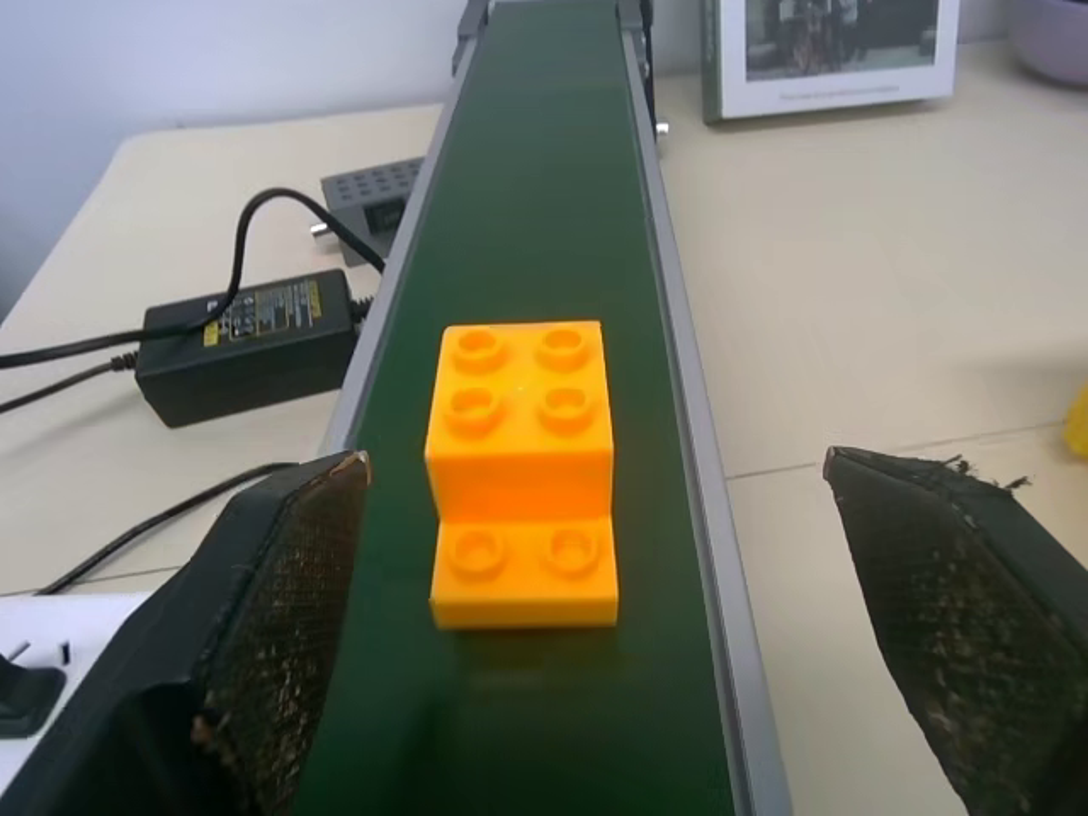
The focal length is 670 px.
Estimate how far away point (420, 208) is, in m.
0.26
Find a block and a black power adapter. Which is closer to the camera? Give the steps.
Block: pixel (519, 429), depth: about 11.7 cm
Black power adapter: pixel (281, 344), depth: about 28.4 cm
Comparison: 11.7 < 28.4
Answer: block
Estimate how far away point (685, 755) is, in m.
0.11
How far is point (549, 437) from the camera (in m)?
0.12
